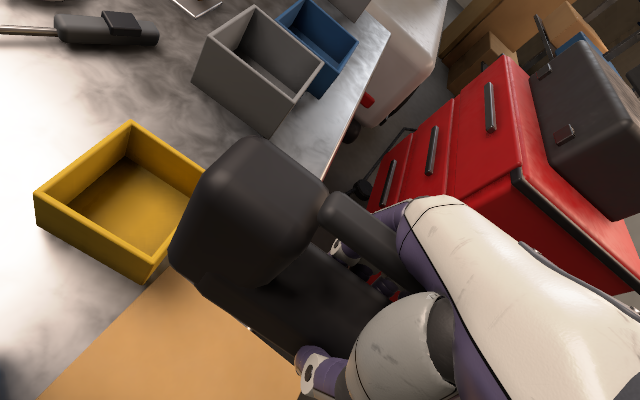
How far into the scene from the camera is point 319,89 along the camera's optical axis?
2.679 ft

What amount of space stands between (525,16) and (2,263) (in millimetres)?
4374

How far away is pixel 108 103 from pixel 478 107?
1203 millimetres

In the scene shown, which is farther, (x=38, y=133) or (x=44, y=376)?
(x=38, y=133)

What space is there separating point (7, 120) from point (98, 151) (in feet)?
0.494

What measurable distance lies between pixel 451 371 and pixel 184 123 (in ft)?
1.960

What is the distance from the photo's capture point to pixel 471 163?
108.7 cm

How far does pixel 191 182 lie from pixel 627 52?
278.42 inches

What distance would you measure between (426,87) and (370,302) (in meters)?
3.592

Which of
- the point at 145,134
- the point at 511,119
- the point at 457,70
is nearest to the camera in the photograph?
the point at 145,134

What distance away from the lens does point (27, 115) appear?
461 millimetres

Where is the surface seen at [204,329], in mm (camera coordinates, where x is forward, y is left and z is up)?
(448, 150, -168)

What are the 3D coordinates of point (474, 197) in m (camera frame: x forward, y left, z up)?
(1.000, -0.448, 0.007)

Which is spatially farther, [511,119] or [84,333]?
[511,119]

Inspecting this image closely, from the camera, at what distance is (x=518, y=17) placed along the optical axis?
11.477 ft

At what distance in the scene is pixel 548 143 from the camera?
1054 millimetres

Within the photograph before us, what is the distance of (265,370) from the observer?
465 mm

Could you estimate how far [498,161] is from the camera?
3.190 feet

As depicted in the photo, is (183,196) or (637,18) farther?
(637,18)

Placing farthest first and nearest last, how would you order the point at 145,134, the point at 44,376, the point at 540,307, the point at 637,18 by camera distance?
1. the point at 637,18
2. the point at 145,134
3. the point at 44,376
4. the point at 540,307

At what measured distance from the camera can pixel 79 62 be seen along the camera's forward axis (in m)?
0.540

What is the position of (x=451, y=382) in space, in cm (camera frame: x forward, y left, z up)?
(9.4, -3.6, -5.0)

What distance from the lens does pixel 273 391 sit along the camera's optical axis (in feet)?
1.501
